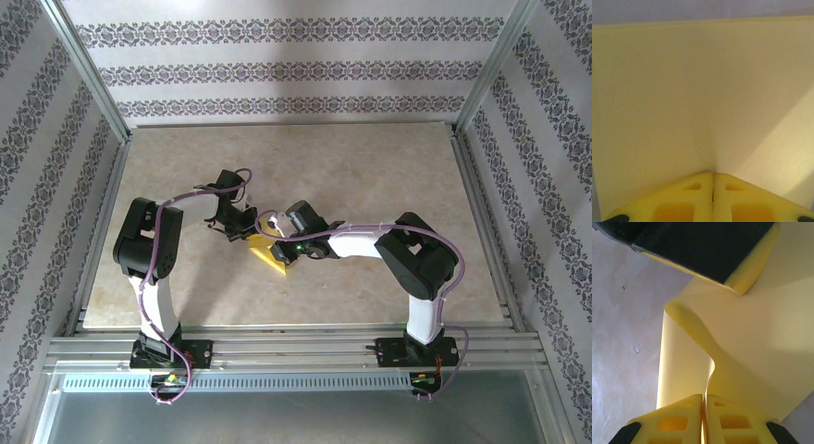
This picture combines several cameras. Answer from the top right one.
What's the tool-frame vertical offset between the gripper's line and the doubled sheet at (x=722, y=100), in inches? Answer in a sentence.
It's 1.3 inches up.
